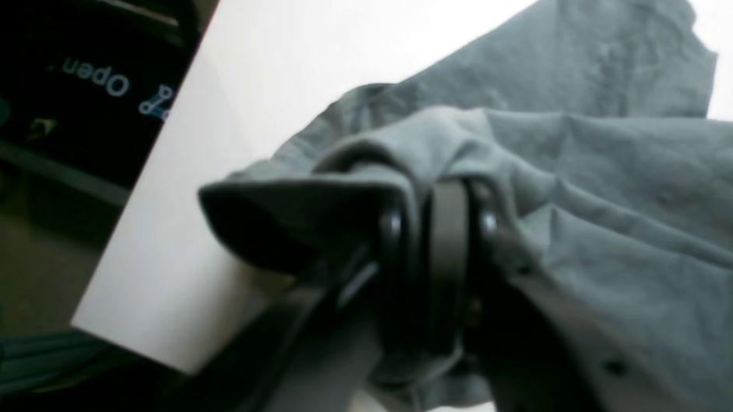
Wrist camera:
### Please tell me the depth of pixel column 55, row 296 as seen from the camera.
1154 millimetres

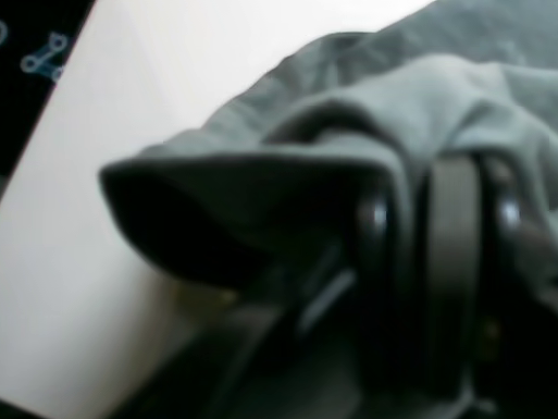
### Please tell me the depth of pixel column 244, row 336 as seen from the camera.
76 millimetres

